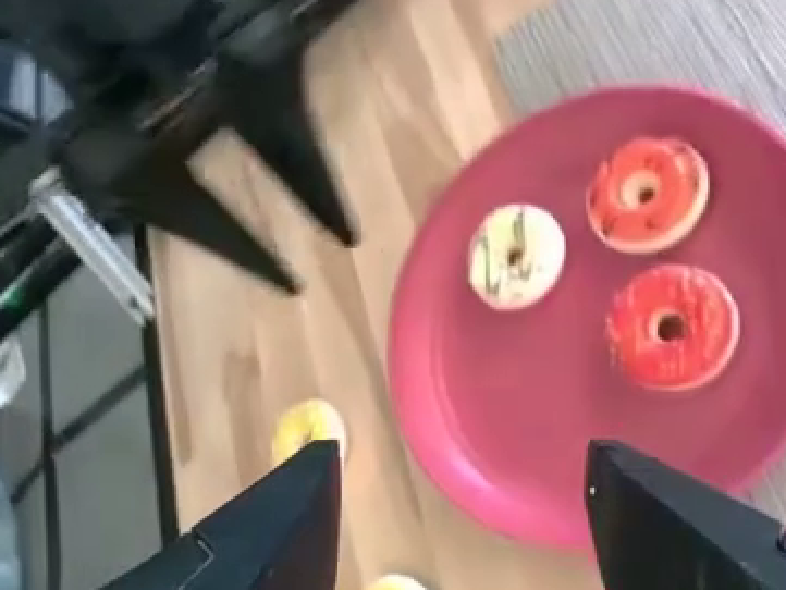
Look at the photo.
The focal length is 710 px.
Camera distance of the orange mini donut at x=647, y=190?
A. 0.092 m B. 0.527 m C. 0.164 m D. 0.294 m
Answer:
D
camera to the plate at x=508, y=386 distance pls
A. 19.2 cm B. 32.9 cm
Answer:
B
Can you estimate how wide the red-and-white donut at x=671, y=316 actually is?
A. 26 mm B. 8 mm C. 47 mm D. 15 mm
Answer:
C
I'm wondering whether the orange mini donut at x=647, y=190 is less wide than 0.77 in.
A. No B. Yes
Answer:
A
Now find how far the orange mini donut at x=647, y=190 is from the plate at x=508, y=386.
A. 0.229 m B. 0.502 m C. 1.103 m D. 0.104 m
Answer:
D
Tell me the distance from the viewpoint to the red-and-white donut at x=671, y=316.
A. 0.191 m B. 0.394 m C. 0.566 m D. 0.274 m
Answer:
D
